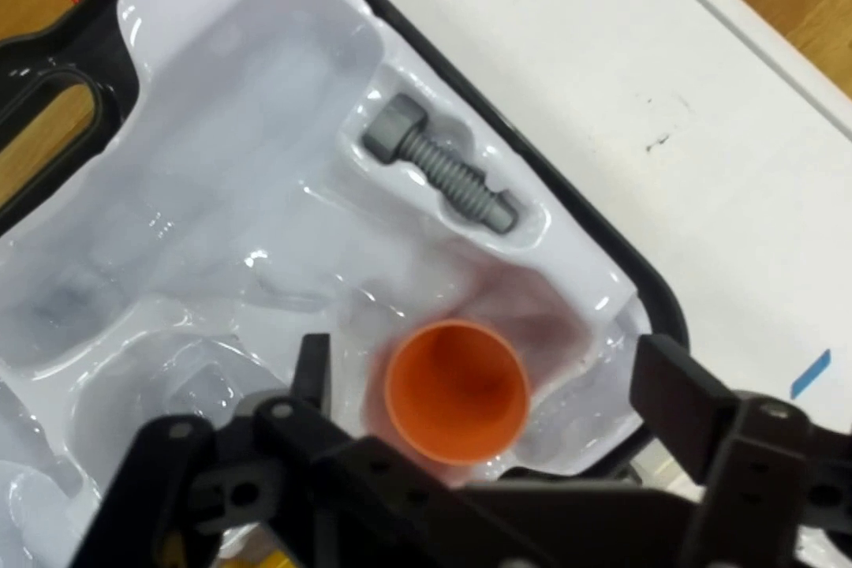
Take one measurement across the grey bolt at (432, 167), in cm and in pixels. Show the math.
Real size ≈ 5.3 cm
Opposite edges: (378, 113), (499, 234)
Size in the image = √((499 − 378)² + (234 − 113)²) = 171 px
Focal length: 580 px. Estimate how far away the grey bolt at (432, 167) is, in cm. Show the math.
Depth = focal length × real size ÷ size in the image = 580 × 5.3 ÷ 171 = 18.0 cm
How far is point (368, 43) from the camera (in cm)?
18.5
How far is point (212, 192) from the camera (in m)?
0.212
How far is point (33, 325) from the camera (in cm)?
18.8
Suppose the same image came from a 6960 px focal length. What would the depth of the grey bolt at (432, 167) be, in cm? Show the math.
Depth = focal length × real size ÷ size in the image = 6960 × 5.3 ÷ 171 = 215.7 cm
